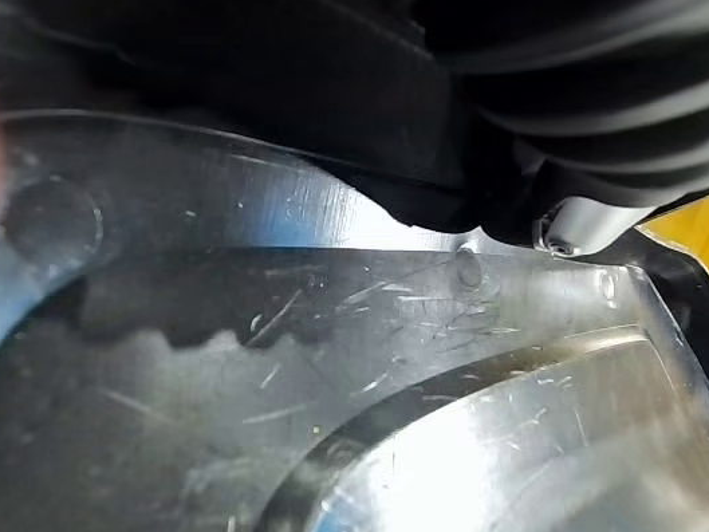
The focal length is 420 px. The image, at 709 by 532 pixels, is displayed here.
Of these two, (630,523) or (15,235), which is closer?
(15,235)

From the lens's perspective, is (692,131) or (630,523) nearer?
(692,131)

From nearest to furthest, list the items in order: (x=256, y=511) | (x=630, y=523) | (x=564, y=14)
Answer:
(x=564, y=14), (x=256, y=511), (x=630, y=523)

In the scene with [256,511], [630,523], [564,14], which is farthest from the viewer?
[630,523]

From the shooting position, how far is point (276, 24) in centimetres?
8.0

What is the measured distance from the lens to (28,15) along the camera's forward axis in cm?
6.8

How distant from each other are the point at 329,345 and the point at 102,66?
0.069 m

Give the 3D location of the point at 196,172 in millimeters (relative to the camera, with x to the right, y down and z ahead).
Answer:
(-32, -19, 87)

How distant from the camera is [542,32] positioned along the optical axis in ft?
0.202

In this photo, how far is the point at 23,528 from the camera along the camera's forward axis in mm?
66

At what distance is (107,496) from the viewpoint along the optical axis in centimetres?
7.2

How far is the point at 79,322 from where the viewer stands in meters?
0.076

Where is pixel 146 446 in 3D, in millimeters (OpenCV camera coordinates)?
(-38, 33, 76)

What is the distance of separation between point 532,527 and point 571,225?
0.082 metres

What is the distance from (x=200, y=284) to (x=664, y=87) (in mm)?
86

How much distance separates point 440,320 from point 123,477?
0.250 feet

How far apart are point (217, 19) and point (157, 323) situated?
5.7 cm

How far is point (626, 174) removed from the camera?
8.3 centimetres

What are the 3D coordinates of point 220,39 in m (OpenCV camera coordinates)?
(-0.024, -0.041, 0.078)

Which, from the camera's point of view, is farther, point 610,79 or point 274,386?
point 274,386

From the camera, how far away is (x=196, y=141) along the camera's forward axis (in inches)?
3.42

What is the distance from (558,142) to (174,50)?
0.073m

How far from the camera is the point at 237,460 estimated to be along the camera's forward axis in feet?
0.272
